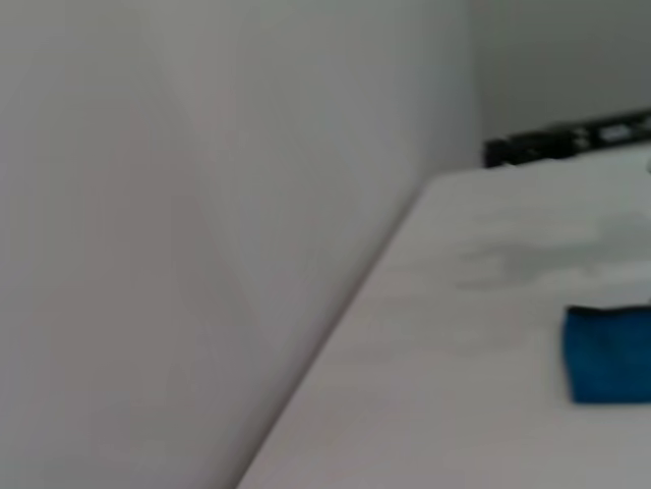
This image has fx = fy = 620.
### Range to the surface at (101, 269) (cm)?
42.7cm

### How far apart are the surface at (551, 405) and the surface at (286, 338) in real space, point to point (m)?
0.262m

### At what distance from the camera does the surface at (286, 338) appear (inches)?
24.9in

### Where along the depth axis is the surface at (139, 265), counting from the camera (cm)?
45.9cm

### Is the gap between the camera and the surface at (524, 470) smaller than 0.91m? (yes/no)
Yes

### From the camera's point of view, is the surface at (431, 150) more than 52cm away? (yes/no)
Yes

